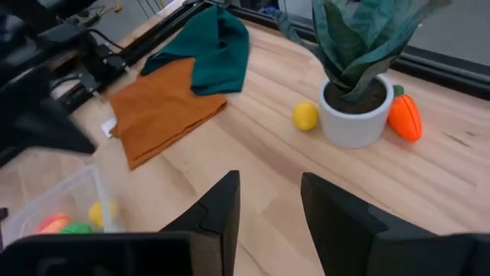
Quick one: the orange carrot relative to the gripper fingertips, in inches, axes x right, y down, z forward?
(8.5, -2.1, 9.2)
